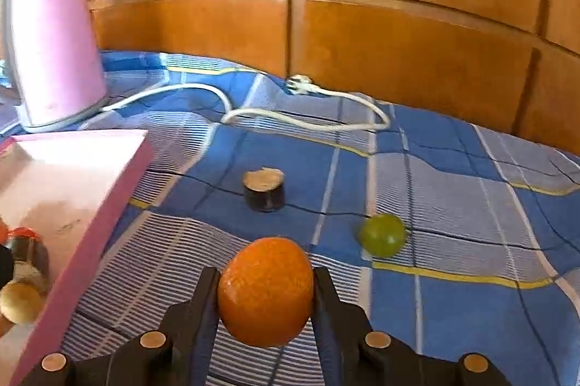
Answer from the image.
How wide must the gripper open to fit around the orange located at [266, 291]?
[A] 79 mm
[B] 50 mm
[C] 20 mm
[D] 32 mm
D
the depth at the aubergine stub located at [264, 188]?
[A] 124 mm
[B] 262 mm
B
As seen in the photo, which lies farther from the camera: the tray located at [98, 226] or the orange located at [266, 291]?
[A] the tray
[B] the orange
A
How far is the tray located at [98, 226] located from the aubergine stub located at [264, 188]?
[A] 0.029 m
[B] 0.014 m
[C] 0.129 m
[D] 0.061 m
C
